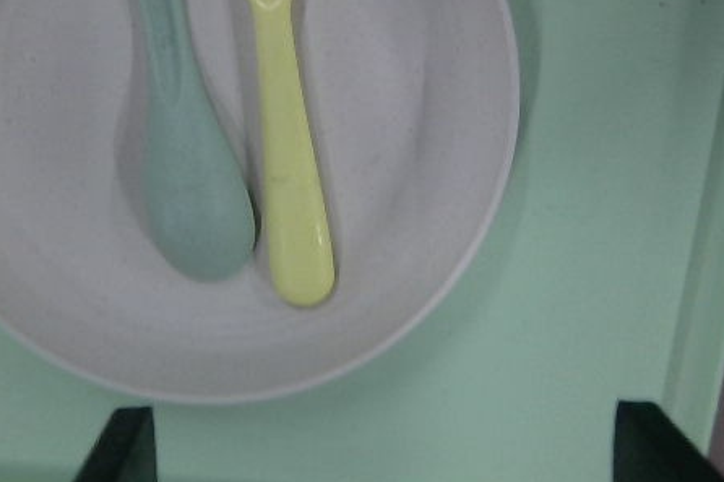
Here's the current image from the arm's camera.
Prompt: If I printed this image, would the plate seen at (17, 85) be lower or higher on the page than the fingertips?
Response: higher

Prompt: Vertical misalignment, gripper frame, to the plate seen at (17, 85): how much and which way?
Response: up by 2.8 in

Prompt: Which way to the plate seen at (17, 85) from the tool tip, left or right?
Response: left

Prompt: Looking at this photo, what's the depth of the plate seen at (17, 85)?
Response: 10.0 in

